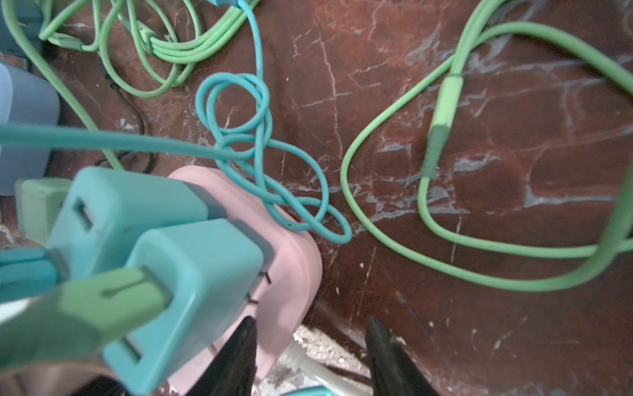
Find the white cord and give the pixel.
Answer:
(301, 358)

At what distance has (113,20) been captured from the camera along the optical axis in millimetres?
147

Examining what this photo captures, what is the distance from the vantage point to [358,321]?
0.385 feet

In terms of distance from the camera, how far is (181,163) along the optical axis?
154 mm

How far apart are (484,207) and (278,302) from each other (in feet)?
0.336

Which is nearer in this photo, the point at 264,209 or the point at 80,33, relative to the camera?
the point at 264,209

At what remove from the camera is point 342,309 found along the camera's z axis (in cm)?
12.0

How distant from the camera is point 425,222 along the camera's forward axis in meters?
0.104

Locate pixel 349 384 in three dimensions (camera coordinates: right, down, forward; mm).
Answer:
(22, 90, 116)

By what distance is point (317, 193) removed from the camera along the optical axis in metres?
0.126

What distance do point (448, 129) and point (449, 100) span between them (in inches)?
0.43

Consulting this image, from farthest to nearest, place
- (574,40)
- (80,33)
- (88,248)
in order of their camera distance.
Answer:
(80,33) > (574,40) > (88,248)

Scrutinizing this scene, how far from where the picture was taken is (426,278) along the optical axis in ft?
0.358

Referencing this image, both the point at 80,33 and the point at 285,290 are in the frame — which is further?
the point at 80,33

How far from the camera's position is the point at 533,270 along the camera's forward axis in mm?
97

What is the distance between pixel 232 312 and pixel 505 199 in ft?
0.413

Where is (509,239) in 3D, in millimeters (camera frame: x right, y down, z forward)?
(90, 17, 100)

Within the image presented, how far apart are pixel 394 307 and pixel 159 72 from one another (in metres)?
0.211
